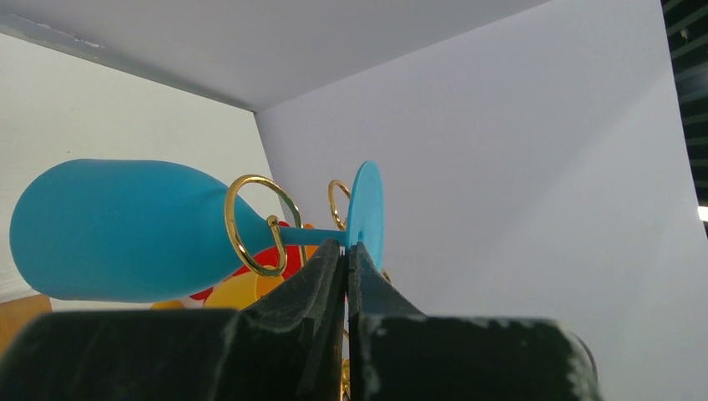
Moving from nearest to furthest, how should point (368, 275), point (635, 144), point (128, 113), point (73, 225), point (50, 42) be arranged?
point (368, 275)
point (73, 225)
point (50, 42)
point (128, 113)
point (635, 144)

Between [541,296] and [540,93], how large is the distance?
19.10 inches

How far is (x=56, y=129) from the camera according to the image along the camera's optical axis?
0.421m

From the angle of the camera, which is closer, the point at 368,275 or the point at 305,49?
the point at 368,275

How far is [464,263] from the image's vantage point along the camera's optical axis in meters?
0.896

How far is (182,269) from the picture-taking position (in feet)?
0.470

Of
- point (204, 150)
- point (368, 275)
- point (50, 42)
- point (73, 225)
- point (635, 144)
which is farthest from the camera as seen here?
point (635, 144)

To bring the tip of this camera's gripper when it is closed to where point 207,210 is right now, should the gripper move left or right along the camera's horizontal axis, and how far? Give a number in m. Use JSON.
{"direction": "left", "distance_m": 0.057}

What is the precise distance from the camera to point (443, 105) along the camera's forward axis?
865 mm

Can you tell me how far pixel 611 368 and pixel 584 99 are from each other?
0.651 meters

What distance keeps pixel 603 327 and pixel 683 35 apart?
7.684ft

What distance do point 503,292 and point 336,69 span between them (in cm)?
67.1

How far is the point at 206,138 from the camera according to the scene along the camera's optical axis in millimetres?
698

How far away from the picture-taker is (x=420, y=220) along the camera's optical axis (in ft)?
2.954

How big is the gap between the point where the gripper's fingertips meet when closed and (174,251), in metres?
0.067

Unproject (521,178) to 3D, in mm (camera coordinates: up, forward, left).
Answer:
(62, 853, -384)

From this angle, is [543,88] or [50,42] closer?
[50,42]

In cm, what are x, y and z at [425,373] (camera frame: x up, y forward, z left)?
(-1.4, 3.0, -0.6)

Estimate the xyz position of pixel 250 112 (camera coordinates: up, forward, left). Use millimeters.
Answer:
(233, 912, 272)

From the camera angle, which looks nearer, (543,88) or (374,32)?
(374,32)

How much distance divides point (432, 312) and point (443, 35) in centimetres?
66.8

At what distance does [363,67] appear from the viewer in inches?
34.27

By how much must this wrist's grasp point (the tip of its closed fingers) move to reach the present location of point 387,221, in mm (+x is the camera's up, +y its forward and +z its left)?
(-26, 766, -78)

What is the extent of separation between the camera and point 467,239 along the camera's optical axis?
88.8cm

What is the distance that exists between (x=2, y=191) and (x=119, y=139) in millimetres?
169

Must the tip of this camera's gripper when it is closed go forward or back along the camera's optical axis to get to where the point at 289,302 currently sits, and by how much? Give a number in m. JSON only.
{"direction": "back", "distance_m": 0.066}

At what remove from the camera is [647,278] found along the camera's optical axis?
84.0 centimetres
